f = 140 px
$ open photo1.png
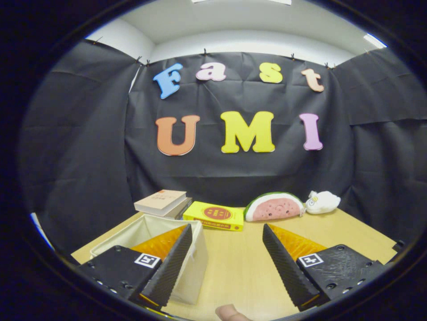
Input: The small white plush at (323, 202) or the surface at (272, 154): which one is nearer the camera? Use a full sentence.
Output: Looking at the small white plush at (323, 202) and the surface at (272, 154), what sits nearer the lens is the small white plush at (323, 202).
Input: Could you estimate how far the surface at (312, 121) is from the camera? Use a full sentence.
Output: The scene depth at the surface at (312, 121) is 819 mm.
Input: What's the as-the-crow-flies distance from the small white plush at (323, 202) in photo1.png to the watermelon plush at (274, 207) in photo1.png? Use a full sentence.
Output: The direct distance between the small white plush at (323, 202) in photo1.png and the watermelon plush at (274, 207) in photo1.png works out to 260 mm.
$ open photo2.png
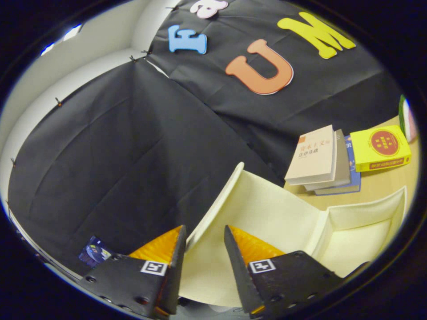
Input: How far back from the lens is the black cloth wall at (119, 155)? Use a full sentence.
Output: The distance from the camera to the black cloth wall at (119, 155) is 633 mm.
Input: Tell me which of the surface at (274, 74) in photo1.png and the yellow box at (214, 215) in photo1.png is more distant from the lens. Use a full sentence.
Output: Comparing the surface at (274, 74) in photo1.png with the yellow box at (214, 215) in photo1.png, the object at greater depth is the surface at (274, 74) in photo1.png.
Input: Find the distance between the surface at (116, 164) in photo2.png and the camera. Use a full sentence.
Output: Looking through the camera, the surface at (116, 164) in photo2.png is about 617 mm away.
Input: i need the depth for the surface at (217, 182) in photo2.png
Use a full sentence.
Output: The range from the camera to the surface at (217, 182) in photo2.png is 790 mm.
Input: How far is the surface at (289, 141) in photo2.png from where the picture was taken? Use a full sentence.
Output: From where the picture was taken, the surface at (289, 141) in photo2.png is about 760 mm away.
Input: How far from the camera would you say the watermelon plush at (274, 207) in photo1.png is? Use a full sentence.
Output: The range from the camera to the watermelon plush at (274, 207) in photo1.png is 578 mm.
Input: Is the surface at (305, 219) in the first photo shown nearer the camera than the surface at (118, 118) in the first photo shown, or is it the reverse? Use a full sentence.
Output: Of the surface at (118, 118) in the first photo shown and the surface at (305, 219) in the first photo shown, the one nearer the lens is the surface at (305, 219) in the first photo shown.
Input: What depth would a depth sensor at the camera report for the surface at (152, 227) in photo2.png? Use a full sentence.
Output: Judging by eye, the surface at (152, 227) in photo2.png is 618 mm from the camera.
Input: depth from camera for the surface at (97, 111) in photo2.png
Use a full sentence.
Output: The scene depth at the surface at (97, 111) in photo2.png is 611 mm.
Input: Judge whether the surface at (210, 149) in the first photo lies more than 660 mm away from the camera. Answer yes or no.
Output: Yes.
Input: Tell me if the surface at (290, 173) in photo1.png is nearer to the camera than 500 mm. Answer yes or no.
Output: No.
